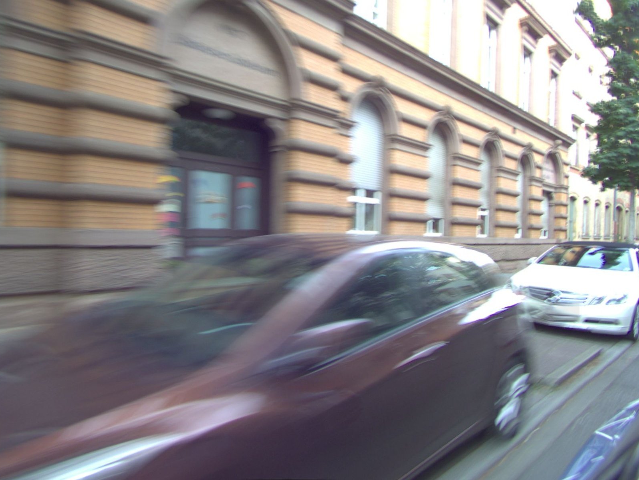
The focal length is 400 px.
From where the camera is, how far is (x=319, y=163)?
7.94 metres

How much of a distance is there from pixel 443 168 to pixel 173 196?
8.64 metres

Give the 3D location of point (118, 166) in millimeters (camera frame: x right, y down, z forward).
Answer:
(-2758, -974, 5240)

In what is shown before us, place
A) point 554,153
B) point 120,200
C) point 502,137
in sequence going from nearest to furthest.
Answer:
point 120,200 → point 502,137 → point 554,153

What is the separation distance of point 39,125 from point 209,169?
2.83m

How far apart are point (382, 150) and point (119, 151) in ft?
22.1

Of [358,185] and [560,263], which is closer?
[560,263]

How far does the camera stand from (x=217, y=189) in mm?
7358

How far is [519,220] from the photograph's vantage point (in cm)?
1669

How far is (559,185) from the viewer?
19.5 meters

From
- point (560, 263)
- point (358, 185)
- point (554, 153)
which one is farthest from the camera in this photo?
point (554, 153)

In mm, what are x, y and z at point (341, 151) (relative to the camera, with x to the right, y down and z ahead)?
(464, -1866, 8694)

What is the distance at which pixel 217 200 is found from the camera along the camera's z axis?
7.34 metres

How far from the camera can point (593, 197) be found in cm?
2310

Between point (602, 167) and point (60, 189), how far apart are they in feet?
40.5

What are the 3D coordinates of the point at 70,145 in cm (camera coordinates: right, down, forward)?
(-324, -118, 492)

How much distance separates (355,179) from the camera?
378 inches

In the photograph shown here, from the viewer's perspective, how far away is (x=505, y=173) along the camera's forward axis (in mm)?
14659

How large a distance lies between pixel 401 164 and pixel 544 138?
418 inches

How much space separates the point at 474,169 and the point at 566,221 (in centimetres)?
942

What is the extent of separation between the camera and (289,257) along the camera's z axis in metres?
2.24

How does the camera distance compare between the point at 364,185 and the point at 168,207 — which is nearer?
the point at 168,207

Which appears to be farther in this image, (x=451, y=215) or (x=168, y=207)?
(x=451, y=215)
